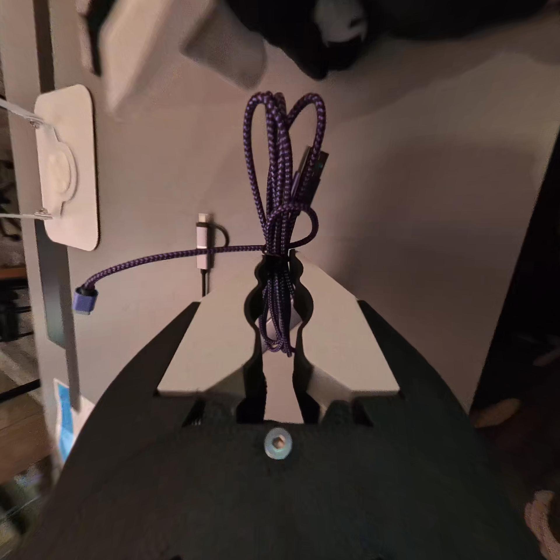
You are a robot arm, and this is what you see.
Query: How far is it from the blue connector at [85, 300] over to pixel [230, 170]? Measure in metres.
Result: Around 0.17 m.
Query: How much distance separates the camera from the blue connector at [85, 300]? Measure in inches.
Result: Around 5 in.
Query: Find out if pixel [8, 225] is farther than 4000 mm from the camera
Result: No.
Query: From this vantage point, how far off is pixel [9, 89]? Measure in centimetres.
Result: Around 42 cm.
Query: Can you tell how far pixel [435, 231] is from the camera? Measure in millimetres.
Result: Around 164 mm.
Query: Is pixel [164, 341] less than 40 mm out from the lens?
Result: No.
